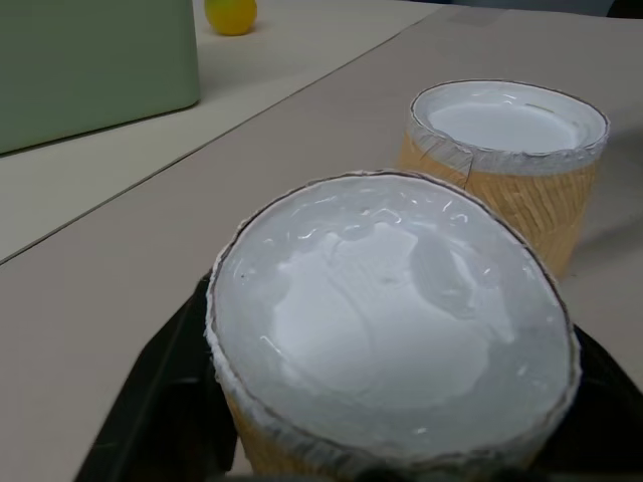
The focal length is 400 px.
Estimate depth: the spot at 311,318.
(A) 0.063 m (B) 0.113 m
(A)

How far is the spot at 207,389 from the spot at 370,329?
0.026 m.

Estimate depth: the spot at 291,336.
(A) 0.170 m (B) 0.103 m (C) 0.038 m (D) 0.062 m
(D)

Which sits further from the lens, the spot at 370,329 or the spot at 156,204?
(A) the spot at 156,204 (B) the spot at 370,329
(A)

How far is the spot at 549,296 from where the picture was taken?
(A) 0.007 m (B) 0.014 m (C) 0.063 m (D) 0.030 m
(C)

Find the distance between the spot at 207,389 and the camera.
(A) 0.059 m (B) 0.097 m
(A)

